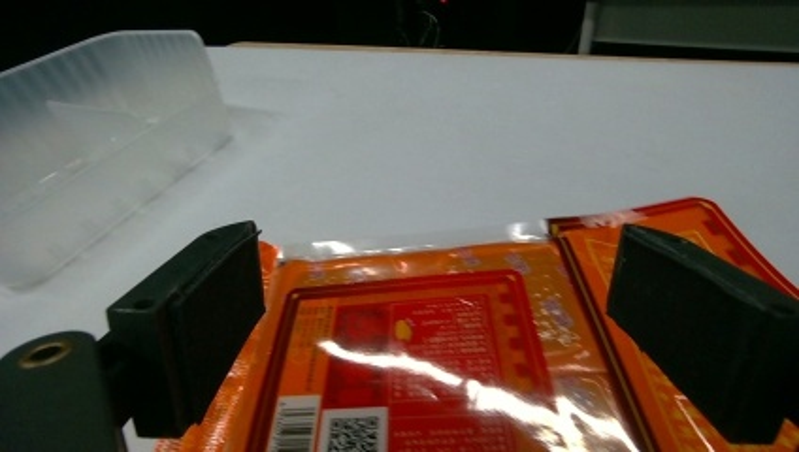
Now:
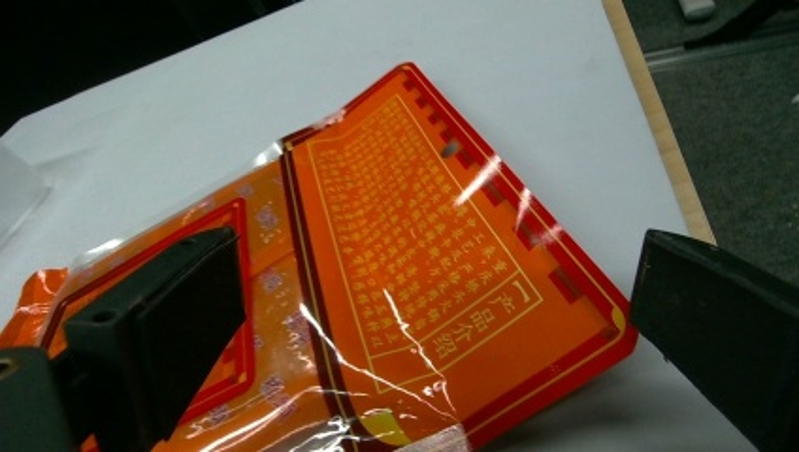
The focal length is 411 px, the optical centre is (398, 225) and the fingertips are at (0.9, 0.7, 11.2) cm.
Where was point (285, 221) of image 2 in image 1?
[585, 329]
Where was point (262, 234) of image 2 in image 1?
[555, 331]
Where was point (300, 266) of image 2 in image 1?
[615, 395]
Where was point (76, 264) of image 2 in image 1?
[291, 249]
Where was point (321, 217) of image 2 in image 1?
[627, 344]
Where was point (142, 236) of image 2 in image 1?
[381, 258]
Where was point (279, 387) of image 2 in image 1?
out of view
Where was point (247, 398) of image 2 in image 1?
out of view
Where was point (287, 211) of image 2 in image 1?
[585, 318]
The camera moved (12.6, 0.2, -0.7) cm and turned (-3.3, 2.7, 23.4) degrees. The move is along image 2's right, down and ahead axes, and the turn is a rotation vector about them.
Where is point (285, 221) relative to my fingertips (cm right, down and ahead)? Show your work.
In image 1: (585, 329)
Lens distortion: small
Without the rotation = (585, 329) rotated by (3.3, -2.7, -23.4) degrees = (582, 227)
Disparity in x = 582 - 285 = 297 px
Pixels from centre = 582 - 398 = 184 px
Depth = (focal length * move right - pixels from centre * move ahead) / disparity = (411 * 12.6 - 184 * (-0.7)) / 297 = (5178.6 - (-128.8)) / 297 = 5307.4 / 297 = 17.9 cm
Right of the camera = (x - centre x) * depth / focal length = (285 - 398) * 17.9 / 411 = -4.9 cm
Down from the camera = (y - centre y) * depth / focal length = (221 - 225) * 17.9 / 411 = -0.2 cm
From the fingertips = (right, down, depth) - fingertips = (-4.9, -0.2, 17.9) - (0.9, 0.7, 11.2) = (-5.8, -0.9, 6.7) cm
Would the fingertips close on that exact spot? no
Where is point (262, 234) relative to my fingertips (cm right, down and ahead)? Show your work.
In image 1: (555, 331)
Lens distortion: small
Without the rotation = (555, 331) rotated by (3.3, -2.7, -23.4) degrees = (556, 240)
Disparity in x = 556 - 262 = 294 px
Pixels from centre = 556 - 398 = 158 px
Depth = (focal length * move right - pixels from centre * move ahead) / disparity = (411 * 12.6 - 158 * (-0.7)) / 294 = (5178.6 - (-110.6)) / 294 = 5289.2 / 294 = 18.0 cm
Right of the camera = (x - centre x) * depth / focal length = (262 - 398) * 18.0 / 411 = -6.0 cm
Down from the camera = (y - centre y) * depth / focal length = (234 - 225) * 18.0 / 411 = 0.4 cm
From the fingertips = (right, down, depth) - fingertips = (-6.0, 0.4, 18.0) - (0.9, 0.7, 11.2) = (-6.9, -0.3, 6.8) cm
Would the fingertips close on that exact spot? no
